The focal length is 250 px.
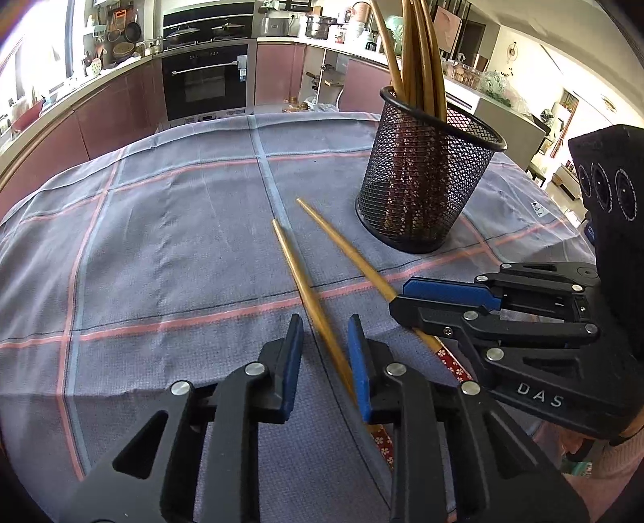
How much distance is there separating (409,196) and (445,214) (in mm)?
32

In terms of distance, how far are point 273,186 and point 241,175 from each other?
3.3 cm

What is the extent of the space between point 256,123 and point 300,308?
9.08 inches

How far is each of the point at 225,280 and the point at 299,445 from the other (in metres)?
0.099

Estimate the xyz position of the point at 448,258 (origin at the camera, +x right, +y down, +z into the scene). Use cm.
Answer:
(9.4, -0.1, 17.2)

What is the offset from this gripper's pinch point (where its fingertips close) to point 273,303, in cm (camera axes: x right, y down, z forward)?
(-2.8, -1.1, 0.3)

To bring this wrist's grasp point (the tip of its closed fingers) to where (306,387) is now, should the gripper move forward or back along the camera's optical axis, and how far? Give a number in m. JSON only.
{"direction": "back", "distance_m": 0.022}

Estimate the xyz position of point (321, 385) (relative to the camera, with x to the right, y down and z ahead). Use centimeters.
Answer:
(-0.1, 6.1, 11.0)

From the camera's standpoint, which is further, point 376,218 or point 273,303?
point 376,218

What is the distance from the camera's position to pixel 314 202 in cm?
18.9

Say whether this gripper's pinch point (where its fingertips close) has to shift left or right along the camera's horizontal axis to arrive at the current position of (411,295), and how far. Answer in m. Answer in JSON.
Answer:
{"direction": "right", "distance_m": 0.051}

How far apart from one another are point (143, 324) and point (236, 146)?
0.194m

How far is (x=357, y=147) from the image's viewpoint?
0.254 m

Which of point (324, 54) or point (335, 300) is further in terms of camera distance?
point (324, 54)

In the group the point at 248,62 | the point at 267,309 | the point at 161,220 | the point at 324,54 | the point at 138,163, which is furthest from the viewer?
the point at 248,62

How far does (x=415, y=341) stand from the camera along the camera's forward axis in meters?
0.130

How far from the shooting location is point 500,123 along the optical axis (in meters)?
0.545

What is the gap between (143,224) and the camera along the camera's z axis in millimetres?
150

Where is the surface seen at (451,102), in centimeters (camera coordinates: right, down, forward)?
(38.1, -47.1, 55.5)

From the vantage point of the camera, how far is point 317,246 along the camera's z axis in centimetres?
16.3

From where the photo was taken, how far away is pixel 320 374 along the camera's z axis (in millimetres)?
114

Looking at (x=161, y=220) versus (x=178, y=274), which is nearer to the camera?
(x=178, y=274)

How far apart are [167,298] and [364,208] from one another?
147 mm

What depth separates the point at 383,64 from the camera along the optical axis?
30.22 inches

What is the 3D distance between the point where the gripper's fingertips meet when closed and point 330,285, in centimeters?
2.6

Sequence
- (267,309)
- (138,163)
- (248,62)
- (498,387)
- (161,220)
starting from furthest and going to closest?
1. (248,62)
2. (138,163)
3. (161,220)
4. (267,309)
5. (498,387)

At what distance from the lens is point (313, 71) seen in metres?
1.441
